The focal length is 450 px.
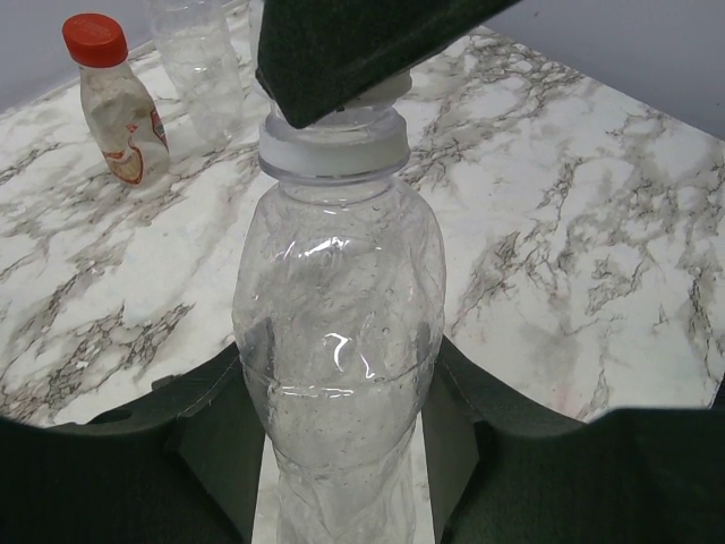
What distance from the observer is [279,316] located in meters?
0.093

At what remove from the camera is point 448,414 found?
87mm

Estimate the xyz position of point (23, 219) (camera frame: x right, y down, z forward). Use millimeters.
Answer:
(-318, -54, 406)

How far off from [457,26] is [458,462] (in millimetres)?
68

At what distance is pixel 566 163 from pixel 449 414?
480mm

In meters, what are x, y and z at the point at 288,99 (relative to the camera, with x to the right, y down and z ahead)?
(-0.012, -0.029, 0.071)

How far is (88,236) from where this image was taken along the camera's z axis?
1.316ft

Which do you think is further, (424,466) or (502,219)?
(502,219)

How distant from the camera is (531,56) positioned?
0.599m

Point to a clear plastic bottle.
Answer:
(338,306)

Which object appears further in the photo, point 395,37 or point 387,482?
point 387,482

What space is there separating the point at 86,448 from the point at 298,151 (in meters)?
0.060

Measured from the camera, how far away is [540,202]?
45.9 cm

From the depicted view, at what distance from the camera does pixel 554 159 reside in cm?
49.4

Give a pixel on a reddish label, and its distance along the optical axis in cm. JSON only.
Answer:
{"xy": [125, 166], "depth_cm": 40.4}

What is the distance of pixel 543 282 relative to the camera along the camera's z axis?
0.407m

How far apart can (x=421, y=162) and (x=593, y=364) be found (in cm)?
25.9

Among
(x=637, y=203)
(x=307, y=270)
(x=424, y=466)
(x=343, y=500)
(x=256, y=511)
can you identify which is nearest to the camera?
(x=307, y=270)

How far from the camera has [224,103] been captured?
0.493m
